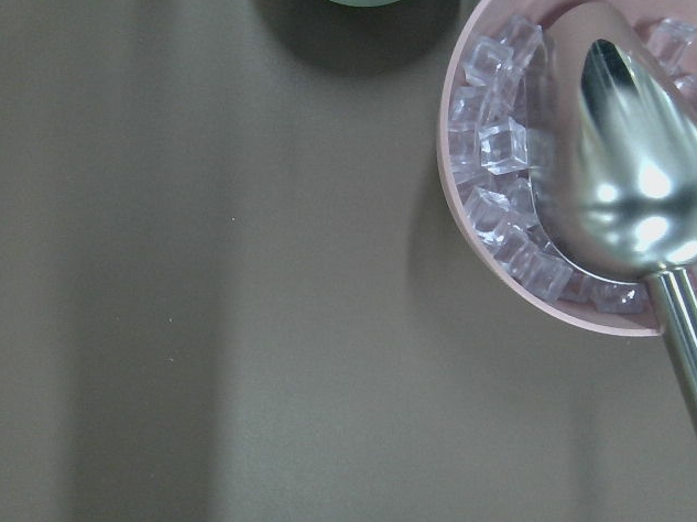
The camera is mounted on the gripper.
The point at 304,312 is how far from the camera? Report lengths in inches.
13.0
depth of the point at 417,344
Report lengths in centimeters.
33.7
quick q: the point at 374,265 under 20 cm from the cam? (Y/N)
N
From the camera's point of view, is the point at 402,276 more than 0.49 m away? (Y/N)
N
